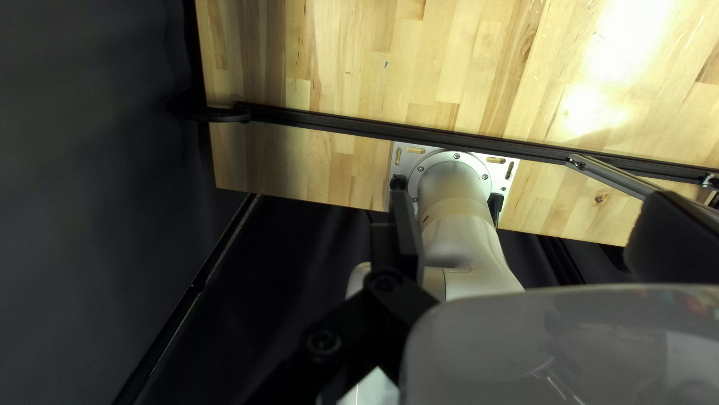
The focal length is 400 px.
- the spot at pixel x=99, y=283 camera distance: 0.532 metres
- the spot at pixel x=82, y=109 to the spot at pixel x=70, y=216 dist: 0.127 metres
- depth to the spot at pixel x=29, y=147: 0.410 metres
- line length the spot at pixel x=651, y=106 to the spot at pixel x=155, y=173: 0.715 metres
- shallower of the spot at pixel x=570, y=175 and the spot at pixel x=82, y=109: The spot at pixel x=82, y=109
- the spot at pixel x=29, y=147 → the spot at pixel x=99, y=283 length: 0.204 metres
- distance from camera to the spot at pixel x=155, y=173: 0.617 metres
